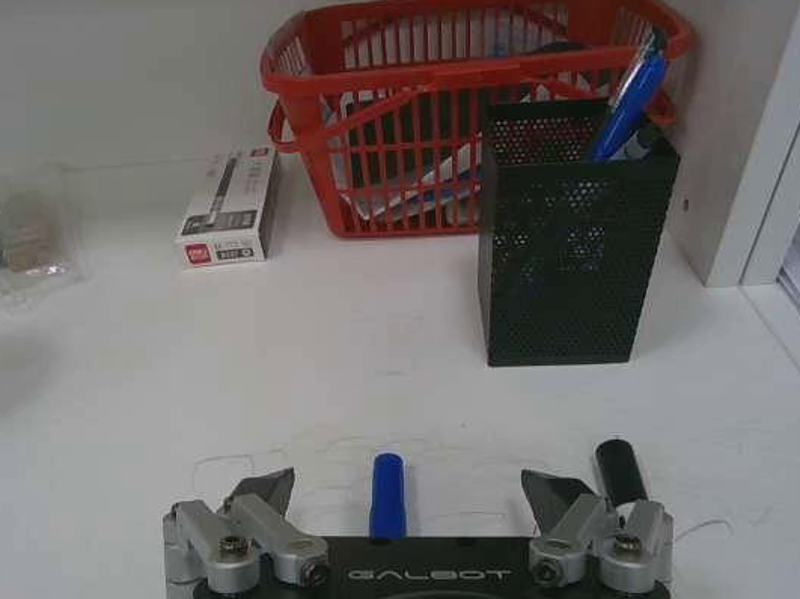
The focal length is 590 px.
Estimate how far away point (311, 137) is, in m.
0.349
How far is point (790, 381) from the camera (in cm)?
27.8
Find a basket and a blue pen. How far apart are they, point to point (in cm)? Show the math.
Basket: at (570, 226), depth ≈ 24.7 cm
Blue pen: at (647, 74), depth ≈ 25.3 cm
Offset in the image plane ≈ 7.7 cm
Depth offset = 25.3 - 24.7 = 0.6 cm
Total distance = √(offset in the image plane² + depth offset²) = √(7.7² + 0.6²) = 7.7 cm
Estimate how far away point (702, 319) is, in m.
0.316
